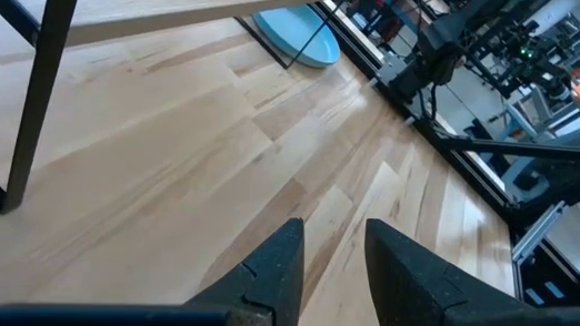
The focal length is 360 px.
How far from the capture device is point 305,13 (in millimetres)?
699

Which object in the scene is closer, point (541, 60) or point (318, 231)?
point (318, 231)

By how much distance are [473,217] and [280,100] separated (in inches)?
16.80

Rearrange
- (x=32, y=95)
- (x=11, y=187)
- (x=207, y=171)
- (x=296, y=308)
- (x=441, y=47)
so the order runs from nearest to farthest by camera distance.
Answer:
(x=296, y=308) → (x=32, y=95) → (x=11, y=187) → (x=207, y=171) → (x=441, y=47)

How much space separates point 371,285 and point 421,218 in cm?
47.4

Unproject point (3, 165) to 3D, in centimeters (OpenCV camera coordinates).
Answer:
(-18.9, 0.2, 24.4)

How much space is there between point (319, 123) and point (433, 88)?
0.32m

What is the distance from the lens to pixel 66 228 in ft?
0.80

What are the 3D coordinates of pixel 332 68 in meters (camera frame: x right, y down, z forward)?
(0.079, -0.173, 0.658)

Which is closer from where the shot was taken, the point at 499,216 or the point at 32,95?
the point at 32,95

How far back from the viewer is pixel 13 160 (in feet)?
0.63

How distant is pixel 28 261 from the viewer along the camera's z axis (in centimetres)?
22.0

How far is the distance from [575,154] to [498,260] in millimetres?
242

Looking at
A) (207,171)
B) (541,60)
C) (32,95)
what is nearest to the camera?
(32,95)

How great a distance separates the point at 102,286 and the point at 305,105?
0.36 metres

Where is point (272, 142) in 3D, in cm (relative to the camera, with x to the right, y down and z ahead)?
(-2.0, -2.4, 42.7)

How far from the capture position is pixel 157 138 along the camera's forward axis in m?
0.33

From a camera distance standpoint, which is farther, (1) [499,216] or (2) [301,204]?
(1) [499,216]

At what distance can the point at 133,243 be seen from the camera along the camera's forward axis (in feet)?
0.86

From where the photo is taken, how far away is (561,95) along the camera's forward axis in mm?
1518

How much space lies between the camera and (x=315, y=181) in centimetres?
43.2

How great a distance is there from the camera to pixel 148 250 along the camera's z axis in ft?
0.87

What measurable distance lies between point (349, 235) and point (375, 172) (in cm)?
14.9
